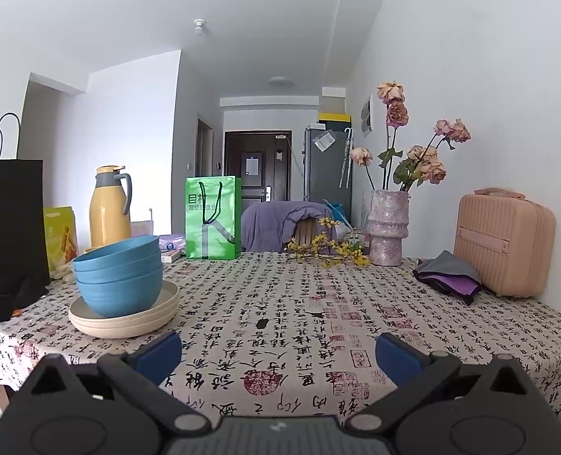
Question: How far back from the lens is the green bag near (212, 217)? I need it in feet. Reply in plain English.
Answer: Estimated at 3.2 feet.

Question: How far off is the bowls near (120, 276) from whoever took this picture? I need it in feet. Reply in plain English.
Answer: 1.2 feet.

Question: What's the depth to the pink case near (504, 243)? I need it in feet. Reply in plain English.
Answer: Close to 1.9 feet.

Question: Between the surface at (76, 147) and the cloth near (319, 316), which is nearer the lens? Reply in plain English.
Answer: The cloth near (319, 316) is the nearer one.

